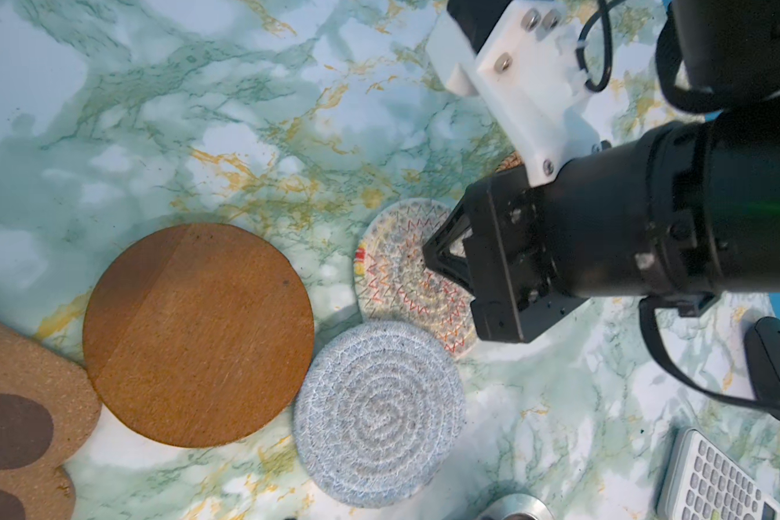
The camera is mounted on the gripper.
distance the scuffed brown disc near (197, 319) to the calculator near (715, 505) - 43.1 centimeters
the grey coaster near (379, 415) grip opening - 10.8 centimeters
the scuffed brown disc near (197, 319) depth value - 20.3 centimeters
